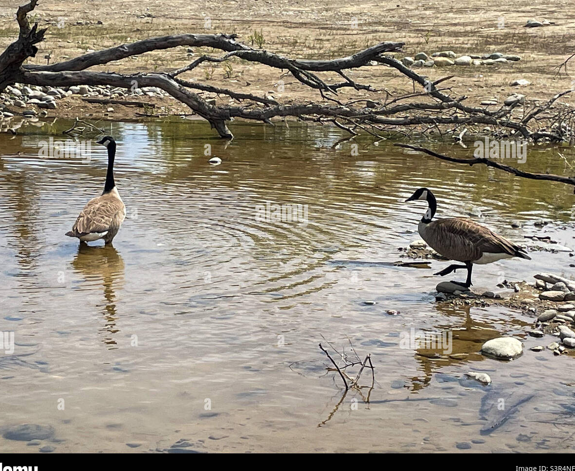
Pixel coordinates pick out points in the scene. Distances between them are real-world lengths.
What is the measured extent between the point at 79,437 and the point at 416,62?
76.4 ft

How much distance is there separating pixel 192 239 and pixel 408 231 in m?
3.03

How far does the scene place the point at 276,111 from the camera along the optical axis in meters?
16.6

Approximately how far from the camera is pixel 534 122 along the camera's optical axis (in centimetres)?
2124

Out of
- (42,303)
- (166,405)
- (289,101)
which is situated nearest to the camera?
(166,405)

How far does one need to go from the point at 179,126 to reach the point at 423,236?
41.3 feet

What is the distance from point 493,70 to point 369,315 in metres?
19.8

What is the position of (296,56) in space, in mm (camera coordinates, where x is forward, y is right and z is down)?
(28123, 326, -6471)

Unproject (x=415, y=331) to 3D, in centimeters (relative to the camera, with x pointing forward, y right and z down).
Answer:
(729, 120, 90)

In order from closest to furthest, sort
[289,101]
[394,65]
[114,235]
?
[114,235], [394,65], [289,101]

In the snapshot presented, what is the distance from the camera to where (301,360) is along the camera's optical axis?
6.58 m

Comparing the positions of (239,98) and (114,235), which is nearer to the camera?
(114,235)

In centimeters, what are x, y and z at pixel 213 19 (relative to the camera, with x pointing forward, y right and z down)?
(3996, -380, -1108)

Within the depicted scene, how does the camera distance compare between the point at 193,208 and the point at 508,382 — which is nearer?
the point at 508,382

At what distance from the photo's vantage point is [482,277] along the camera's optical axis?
9.11 m

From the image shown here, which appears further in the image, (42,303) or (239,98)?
(239,98)

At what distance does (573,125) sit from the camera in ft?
63.6

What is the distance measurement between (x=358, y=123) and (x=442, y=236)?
8995 mm

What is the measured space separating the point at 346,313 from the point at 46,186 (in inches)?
283

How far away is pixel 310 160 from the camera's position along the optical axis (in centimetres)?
1633

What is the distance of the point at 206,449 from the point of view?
16.7ft

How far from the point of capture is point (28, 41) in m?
13.5

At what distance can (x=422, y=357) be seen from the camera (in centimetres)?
673
